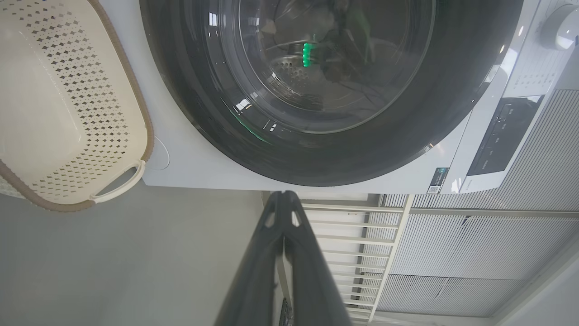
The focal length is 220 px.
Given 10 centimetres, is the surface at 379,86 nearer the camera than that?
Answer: No
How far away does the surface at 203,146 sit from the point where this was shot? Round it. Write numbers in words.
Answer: Forty-four centimetres
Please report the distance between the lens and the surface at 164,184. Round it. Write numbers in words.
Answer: Fifty-two centimetres
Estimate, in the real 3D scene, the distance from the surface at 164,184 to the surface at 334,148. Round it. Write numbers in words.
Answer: Forty-one centimetres
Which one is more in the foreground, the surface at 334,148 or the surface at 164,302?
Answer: The surface at 334,148
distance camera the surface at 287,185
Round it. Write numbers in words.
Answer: Forty-six centimetres
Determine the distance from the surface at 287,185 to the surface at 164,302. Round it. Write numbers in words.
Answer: Fifty-two centimetres
